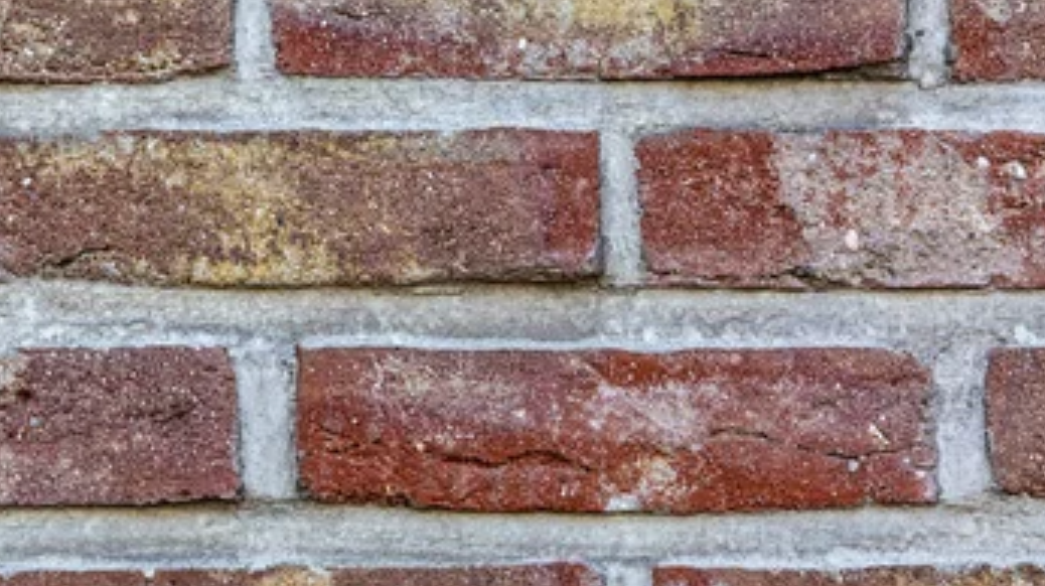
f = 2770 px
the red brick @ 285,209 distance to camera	912mm
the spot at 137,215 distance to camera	912mm
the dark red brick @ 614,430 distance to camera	911mm
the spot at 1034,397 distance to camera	909mm
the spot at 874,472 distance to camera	911mm
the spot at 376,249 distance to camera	913mm
